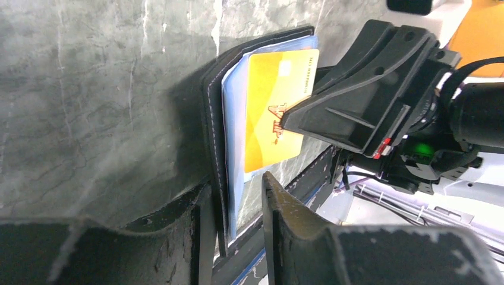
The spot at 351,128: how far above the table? about 2.1 in
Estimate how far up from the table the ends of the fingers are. about 0.9 in
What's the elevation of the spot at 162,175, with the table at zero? about 0.0 in
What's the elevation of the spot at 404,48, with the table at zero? about 2.8 in
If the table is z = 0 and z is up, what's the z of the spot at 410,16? about 2.5 in
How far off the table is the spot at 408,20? about 2.5 in
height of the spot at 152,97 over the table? about 0.0 in
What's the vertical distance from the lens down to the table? about 3.8 in
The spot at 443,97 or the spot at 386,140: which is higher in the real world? the spot at 443,97
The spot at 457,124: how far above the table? about 5.0 in
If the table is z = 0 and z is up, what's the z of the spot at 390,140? about 3.2 in
